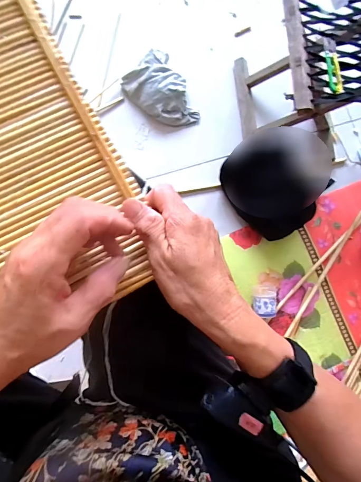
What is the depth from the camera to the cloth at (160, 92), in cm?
75.3
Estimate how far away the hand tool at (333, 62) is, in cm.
57.3
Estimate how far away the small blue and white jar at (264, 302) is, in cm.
73.0
